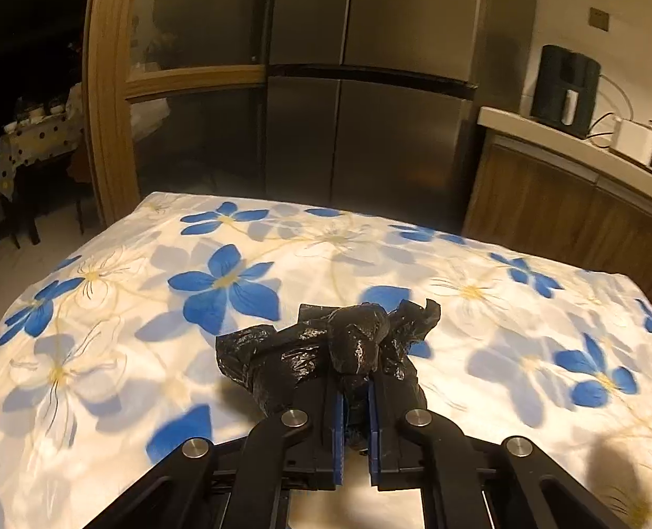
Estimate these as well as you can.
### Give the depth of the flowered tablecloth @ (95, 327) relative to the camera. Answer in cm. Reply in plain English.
19.5 cm.

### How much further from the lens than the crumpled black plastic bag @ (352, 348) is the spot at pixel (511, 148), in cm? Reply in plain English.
It's 59.1 cm farther away.

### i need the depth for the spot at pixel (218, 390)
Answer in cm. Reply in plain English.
Approximately 17.2 cm.

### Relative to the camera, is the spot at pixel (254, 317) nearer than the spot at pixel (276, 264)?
yep

